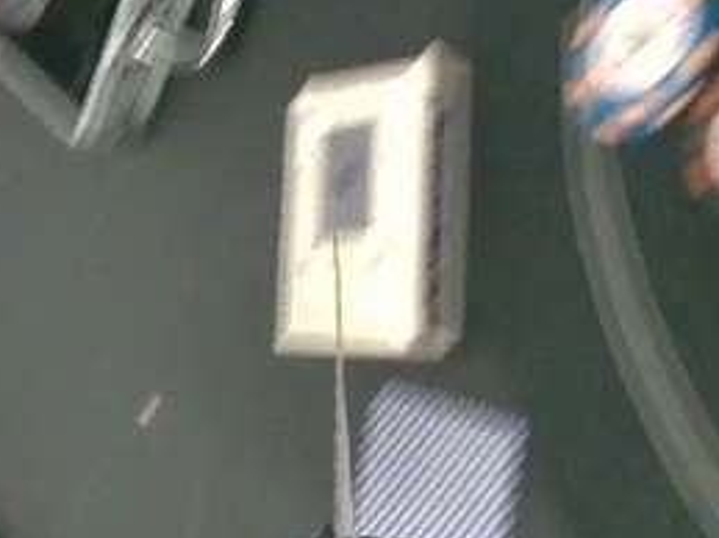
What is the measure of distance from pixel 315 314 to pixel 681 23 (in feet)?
0.497

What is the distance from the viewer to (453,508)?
33.9cm

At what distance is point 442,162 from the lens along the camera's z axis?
345 mm

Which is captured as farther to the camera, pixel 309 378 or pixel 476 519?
pixel 309 378

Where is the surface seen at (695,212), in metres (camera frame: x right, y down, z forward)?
(0.087, -0.015, 0.285)

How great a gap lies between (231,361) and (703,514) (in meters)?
0.208

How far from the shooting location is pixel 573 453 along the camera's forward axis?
1.007ft

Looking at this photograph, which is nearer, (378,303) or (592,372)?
(592,372)

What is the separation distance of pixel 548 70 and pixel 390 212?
0.065 meters

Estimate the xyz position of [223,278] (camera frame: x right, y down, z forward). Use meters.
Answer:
(-0.055, 0.004, 0.442)

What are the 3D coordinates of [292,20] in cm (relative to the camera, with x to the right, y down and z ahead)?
(-2.6, -9.8, 42.2)

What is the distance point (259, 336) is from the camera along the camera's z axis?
0.420 metres

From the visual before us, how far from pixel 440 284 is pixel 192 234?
155mm

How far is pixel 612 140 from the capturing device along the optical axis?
12.02 inches

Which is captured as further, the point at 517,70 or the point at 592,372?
the point at 517,70

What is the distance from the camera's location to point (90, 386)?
0.514 meters

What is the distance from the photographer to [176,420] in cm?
45.6

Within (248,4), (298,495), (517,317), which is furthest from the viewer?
(248,4)

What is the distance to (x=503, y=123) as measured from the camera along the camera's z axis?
0.336 m

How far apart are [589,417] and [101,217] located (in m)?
0.294

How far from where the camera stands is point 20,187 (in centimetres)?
59.2

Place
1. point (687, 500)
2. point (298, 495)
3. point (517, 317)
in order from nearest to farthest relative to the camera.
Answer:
point (687, 500), point (517, 317), point (298, 495)

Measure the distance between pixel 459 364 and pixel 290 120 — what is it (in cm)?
11.0
